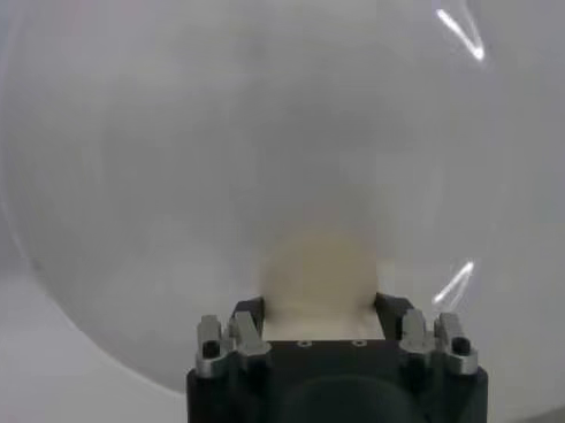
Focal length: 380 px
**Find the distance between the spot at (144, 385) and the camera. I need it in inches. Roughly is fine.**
9

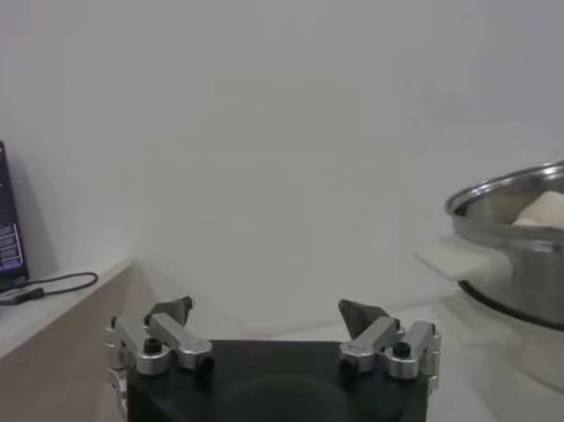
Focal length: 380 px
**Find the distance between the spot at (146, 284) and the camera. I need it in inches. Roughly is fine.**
26

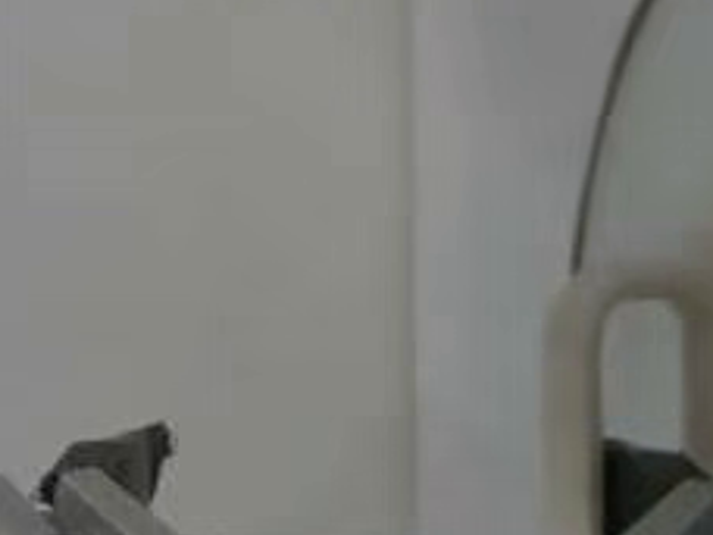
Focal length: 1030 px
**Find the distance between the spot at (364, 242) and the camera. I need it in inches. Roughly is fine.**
23

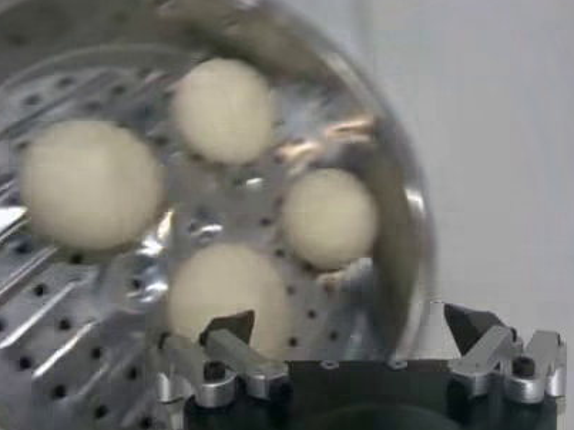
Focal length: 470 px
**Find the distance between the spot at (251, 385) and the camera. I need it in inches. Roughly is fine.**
6

